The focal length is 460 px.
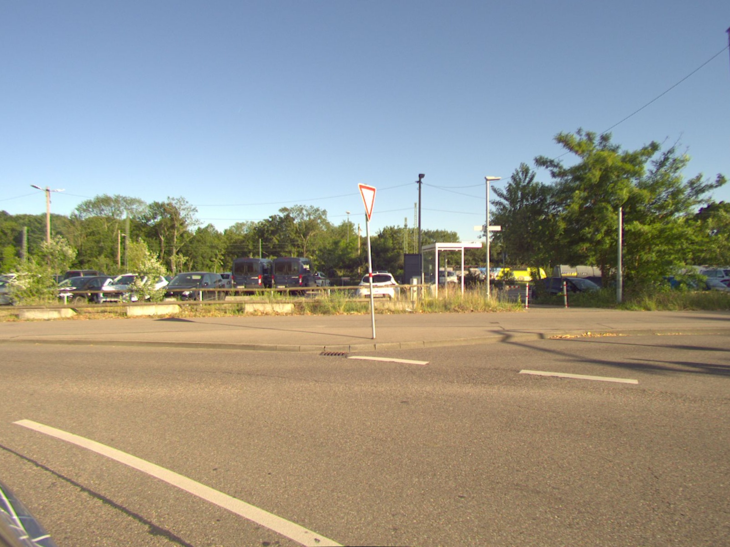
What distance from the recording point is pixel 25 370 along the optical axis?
7.66m

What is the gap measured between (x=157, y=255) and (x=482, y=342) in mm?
14990

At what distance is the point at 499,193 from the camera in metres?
20.5

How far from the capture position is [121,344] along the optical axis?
10.5m

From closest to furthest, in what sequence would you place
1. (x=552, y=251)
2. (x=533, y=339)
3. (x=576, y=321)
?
1. (x=533, y=339)
2. (x=576, y=321)
3. (x=552, y=251)

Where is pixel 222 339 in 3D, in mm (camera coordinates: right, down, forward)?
(-3261, 1467, 10420)

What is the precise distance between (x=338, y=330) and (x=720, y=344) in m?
7.97

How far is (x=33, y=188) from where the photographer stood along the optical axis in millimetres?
35624

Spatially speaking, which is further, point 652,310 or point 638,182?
point 638,182

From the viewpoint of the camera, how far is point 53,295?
18.7 metres

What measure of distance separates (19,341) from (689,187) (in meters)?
21.7

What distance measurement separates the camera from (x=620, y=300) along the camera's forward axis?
52.4ft

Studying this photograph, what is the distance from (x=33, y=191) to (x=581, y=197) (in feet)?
129

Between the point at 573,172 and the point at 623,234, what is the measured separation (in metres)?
3.76

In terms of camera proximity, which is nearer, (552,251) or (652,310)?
(652,310)

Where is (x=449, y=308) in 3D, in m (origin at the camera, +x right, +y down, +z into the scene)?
(2.70, 1.09, 14.60)

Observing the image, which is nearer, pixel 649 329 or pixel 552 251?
pixel 649 329

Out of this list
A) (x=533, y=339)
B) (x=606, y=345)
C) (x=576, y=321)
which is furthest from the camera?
(x=576, y=321)

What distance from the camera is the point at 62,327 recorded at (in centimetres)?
1376

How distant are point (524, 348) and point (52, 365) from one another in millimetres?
8744

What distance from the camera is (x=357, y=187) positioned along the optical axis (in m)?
9.10

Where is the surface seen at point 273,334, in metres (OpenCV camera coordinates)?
(-2.21, 1.45, 11.04)

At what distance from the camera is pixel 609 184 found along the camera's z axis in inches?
702
